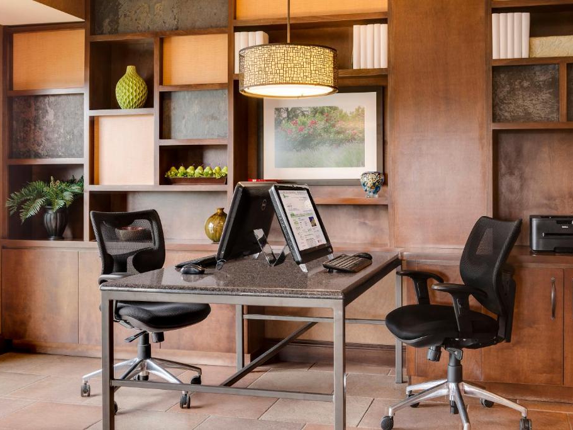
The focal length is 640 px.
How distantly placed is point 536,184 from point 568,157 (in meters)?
0.26

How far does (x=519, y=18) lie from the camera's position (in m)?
3.97

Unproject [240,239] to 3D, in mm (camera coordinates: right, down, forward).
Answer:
(-219, 117, 3047)

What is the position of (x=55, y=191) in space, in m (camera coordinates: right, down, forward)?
(-1.71, -0.18, 4.77)

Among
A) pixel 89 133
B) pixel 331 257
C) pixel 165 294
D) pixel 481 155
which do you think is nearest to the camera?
pixel 165 294

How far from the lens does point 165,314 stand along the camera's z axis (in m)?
3.57

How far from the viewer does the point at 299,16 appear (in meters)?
4.36

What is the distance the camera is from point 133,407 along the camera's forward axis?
3.70 metres

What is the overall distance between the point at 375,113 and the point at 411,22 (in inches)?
27.8

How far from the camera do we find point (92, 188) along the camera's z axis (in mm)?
4773

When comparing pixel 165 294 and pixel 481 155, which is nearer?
pixel 165 294

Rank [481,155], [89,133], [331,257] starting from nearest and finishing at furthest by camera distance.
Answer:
1. [331,257]
2. [481,155]
3. [89,133]

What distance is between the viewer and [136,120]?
477cm

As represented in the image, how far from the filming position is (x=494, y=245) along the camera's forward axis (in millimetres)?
3418

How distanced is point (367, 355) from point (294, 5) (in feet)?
8.22

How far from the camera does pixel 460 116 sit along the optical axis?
4.04 metres

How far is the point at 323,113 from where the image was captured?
4.64m

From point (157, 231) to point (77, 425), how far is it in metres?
1.19

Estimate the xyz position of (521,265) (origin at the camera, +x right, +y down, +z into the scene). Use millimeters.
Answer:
(1398, 300, 3778)

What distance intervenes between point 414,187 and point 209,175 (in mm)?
1466

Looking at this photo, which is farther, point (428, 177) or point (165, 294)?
point (428, 177)

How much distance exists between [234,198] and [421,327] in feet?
3.94

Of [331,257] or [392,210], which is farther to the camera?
[392,210]
